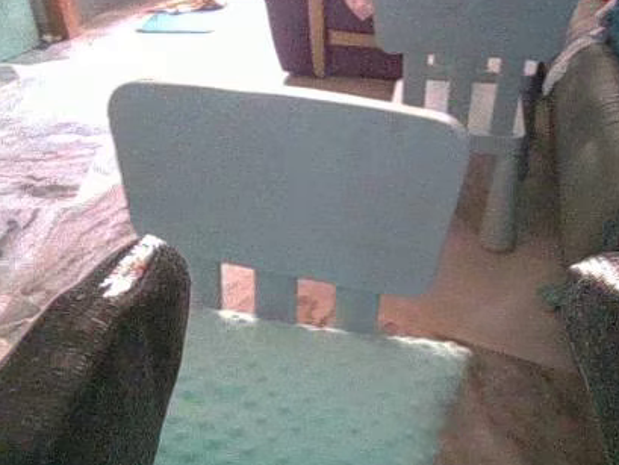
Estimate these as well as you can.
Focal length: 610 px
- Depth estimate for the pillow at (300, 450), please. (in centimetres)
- 48.7 cm.
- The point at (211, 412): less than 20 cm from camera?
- No.
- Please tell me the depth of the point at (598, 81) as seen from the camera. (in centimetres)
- Estimated at 111.1 cm.
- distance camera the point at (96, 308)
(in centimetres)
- Looks like 7.6 cm.
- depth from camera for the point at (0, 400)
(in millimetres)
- Looks like 63 mm.
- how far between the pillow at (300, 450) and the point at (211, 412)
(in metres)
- Somewhere around 0.083 m.
